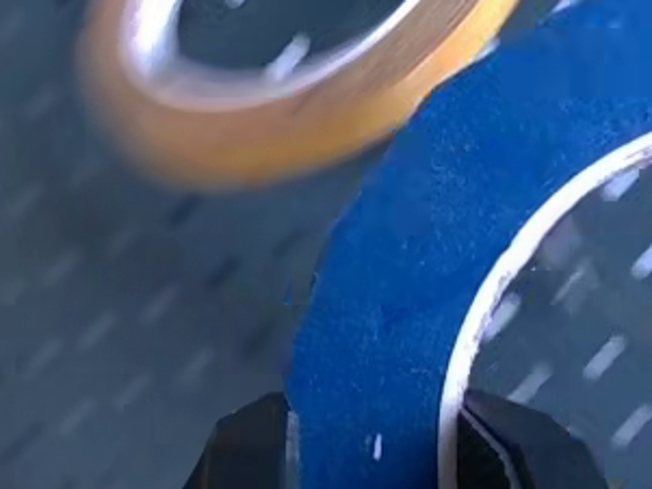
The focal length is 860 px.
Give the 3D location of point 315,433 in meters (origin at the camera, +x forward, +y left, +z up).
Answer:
(0.095, 0.001, -0.021)

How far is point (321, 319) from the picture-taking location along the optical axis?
0.323 ft

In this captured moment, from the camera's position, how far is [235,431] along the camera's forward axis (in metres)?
0.085

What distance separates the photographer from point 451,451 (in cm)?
9.3

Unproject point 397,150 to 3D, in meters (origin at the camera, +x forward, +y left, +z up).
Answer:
(0.103, -0.008, 0.011)

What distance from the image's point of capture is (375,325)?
0.318ft

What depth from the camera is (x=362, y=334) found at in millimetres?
97

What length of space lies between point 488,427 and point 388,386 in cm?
1.4

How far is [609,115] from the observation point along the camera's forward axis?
0.331 ft

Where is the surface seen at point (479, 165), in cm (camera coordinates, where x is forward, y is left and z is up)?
(10.0, -1.7, 0.9)

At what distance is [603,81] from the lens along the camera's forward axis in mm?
102

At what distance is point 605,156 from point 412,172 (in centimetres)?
2.2

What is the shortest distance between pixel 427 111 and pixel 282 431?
43mm

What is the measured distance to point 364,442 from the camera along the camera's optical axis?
9.5cm

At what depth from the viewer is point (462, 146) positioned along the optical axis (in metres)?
0.101
